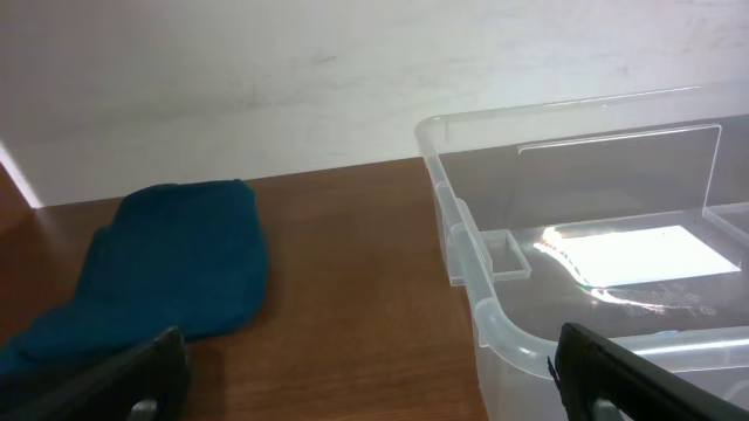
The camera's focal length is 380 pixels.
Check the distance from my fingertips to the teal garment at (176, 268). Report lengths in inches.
12.9 inches
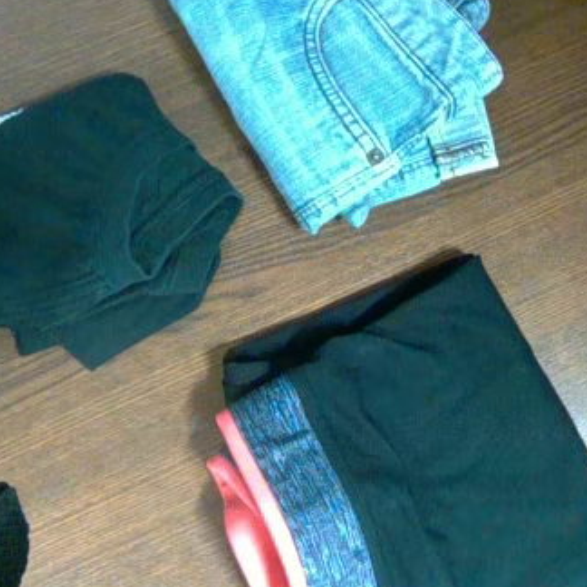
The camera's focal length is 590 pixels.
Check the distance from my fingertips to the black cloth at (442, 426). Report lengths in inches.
10.1 inches
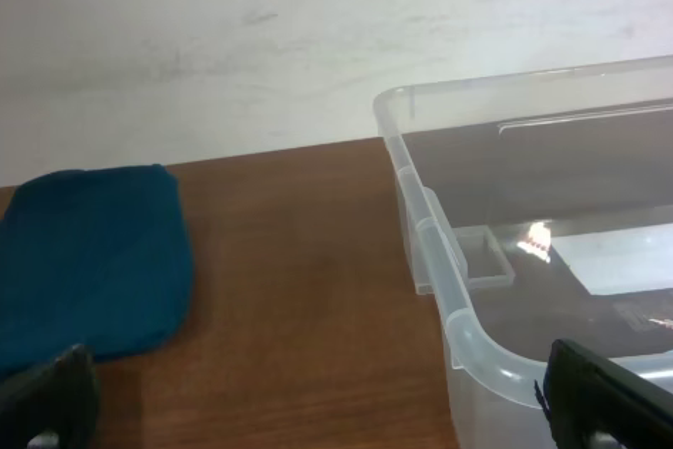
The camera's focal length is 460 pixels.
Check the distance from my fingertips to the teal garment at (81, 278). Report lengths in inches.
12.7 inches
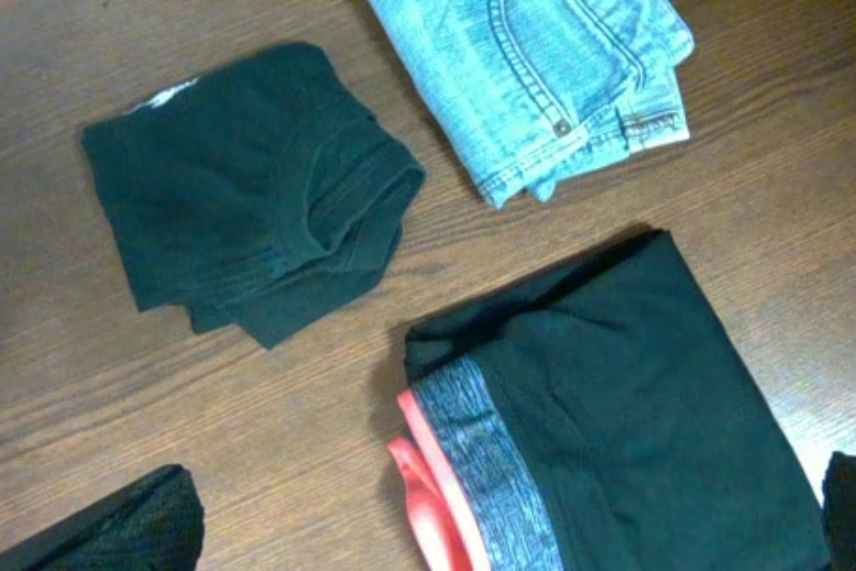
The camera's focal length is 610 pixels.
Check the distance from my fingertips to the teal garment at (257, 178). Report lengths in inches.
11.4 inches
